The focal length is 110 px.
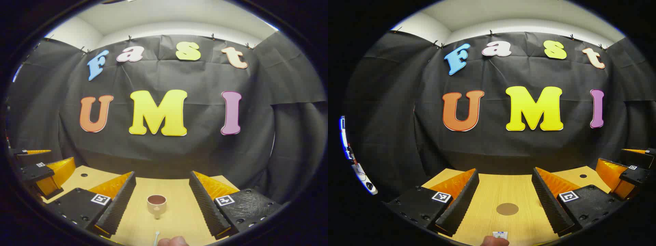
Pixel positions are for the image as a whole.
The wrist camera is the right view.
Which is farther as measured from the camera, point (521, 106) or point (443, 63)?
point (443, 63)

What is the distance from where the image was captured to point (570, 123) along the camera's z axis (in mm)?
536

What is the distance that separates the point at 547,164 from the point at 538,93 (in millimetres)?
508

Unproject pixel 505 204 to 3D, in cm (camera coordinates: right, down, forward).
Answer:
(3.9, 38.8, 32.9)

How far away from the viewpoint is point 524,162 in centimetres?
58.6

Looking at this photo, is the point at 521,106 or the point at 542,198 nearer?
the point at 542,198

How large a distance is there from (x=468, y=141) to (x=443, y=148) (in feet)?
0.649

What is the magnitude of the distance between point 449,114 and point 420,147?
36.0cm

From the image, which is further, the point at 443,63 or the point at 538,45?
the point at 443,63

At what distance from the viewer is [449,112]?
2.265 ft

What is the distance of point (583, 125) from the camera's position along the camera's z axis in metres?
0.510

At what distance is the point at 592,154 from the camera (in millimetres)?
500

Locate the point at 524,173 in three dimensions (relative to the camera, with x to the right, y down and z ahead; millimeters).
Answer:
(190, 358, 591)

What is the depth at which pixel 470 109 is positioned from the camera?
67.9cm

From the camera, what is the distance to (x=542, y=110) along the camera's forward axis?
582 millimetres

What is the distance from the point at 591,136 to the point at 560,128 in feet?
0.919

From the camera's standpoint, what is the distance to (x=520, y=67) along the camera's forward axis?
63.5cm
